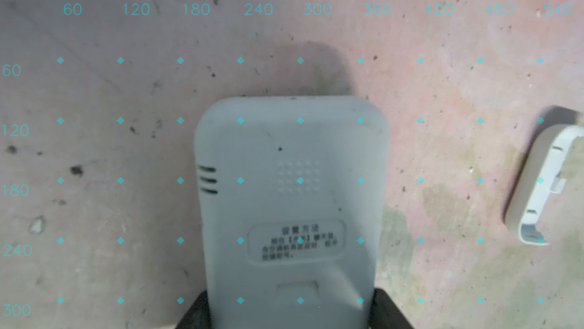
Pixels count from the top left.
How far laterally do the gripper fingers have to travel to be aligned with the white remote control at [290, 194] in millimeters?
Right by 1 millimeter
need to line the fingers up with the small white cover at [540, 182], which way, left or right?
Right
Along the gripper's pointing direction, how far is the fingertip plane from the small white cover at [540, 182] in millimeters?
45 millimeters
